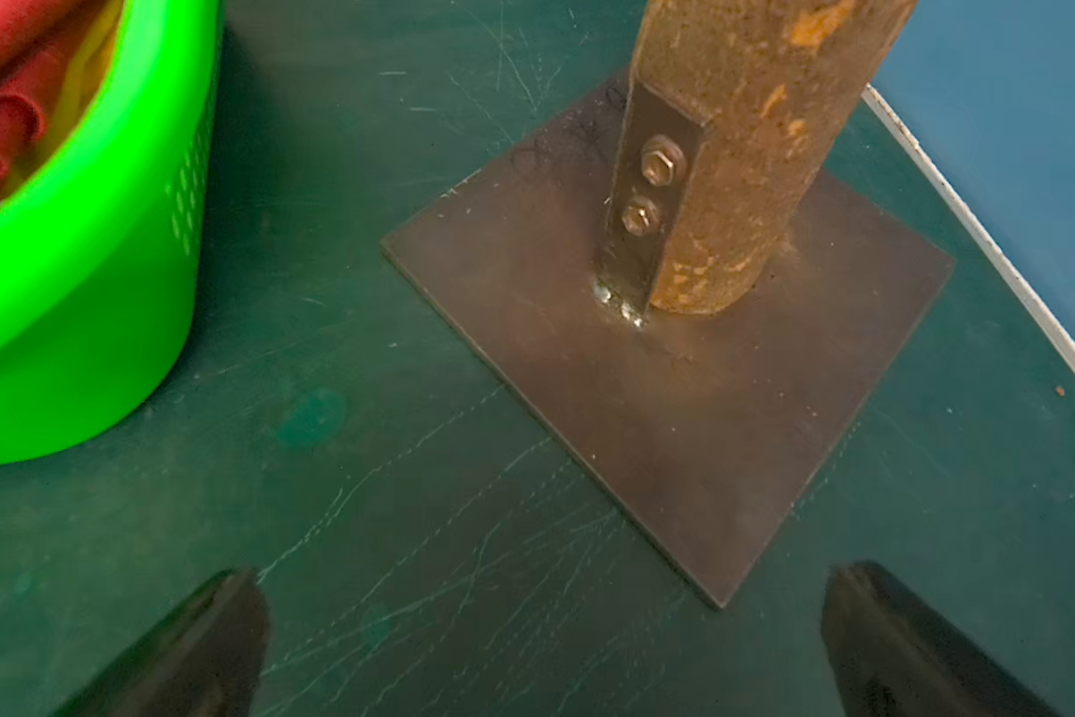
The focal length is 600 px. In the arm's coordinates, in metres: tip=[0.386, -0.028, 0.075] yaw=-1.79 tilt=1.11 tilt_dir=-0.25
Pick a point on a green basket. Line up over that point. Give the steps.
Green basket: pixel (62, 274)
Spot straight below the gripper: (517, 677)
Gap right in the image ≈ -0.081 m
Gap up in the image ≈ 0.045 m
Image right, in the arm's axes = (cos(yaw), sin(yaw)) = (cos(-1.79), sin(-1.79)) = (-0.217, -0.976)
Image up, in the arm's axes = (-sin(yaw), cos(yaw)) = (0.976, -0.217)
Move = gap right × image right + gap up × image up = -0.081 × (-0.217, -0.976) + 0.045 × (0.976, -0.217) = (0.061, 0.069) m
Target = tip + move = (0.386, -0.028) + (0.061, 0.069) = (0.447, 0.041) m
Distance to move = √(0.061² + 0.069²) = 0.092 m
Already lined up (within 0.02 m)? 0.092 ≥ 0.02, so no
